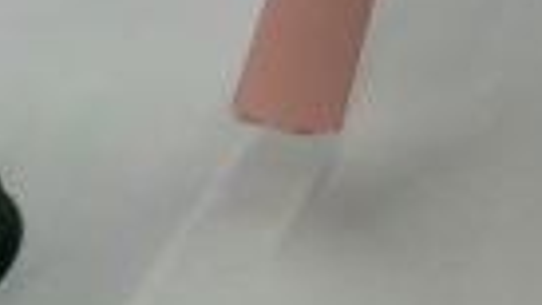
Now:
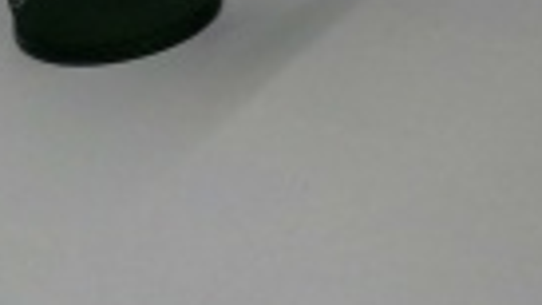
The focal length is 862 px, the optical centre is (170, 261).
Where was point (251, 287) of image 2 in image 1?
out of view
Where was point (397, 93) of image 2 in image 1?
out of view
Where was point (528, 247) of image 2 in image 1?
out of view
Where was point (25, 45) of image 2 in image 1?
out of view
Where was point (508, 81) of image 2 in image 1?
out of view
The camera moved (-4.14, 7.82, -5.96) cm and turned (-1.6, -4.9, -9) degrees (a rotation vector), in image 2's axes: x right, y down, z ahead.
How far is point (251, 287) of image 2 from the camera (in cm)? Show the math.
Match in image 1: out of view, so can't triangulate
Estimated depth ≈ 21.2 cm
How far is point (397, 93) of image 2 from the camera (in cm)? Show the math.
Match in image 1: out of view, so can't triangulate
Estimated depth ≈ 27.2 cm
